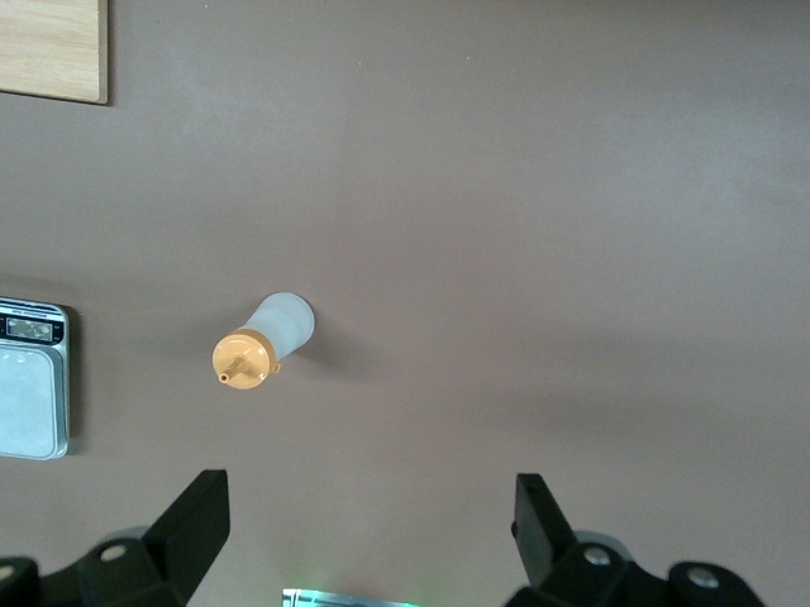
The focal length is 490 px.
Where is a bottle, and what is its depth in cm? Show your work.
Pixel: (280, 328)
Opposite edges: (245, 322), (279, 360)
Span in the image = sqrt((279 - 245)^2 + (360 - 322)^2) = 51 px
Actual span: about 4.9 cm
Distance = focal length * actual span / span in the image = 490 * 4.9 / 51 = 47.1 cm
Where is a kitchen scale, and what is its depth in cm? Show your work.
Pixel: (34, 372)
Opposite edges: (34, 302), (34, 458)
Span in the image = 458 - 302 = 156 px
Actual span: about 19.6 cm
Distance = focal length * actual span / span in the image = 490 * 19.6 / 156 = 61.6 cm
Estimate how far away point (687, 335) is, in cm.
59.3
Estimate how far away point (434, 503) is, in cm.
65.0
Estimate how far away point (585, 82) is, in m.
0.53
